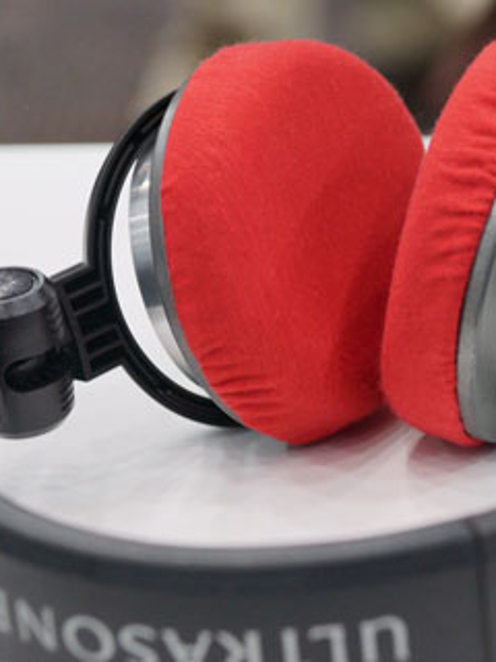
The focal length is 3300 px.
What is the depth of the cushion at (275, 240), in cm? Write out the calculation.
Edge pixels: (310, 40), (247, 428)
Real size ≈ 9.5 cm
Apparent size = √((310 - 247)² + (428 - 40)²) = 393 px
Depth = focal length · real size / apparent size = 3300 · 9.5 / 393 = 79.8 cm
